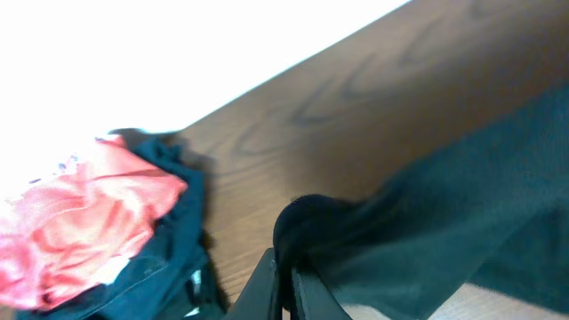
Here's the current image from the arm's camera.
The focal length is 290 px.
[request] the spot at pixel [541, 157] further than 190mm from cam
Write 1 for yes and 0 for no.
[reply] 1
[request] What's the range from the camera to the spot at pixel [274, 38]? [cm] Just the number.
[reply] 45.3
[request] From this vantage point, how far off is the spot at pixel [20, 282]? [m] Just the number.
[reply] 0.362
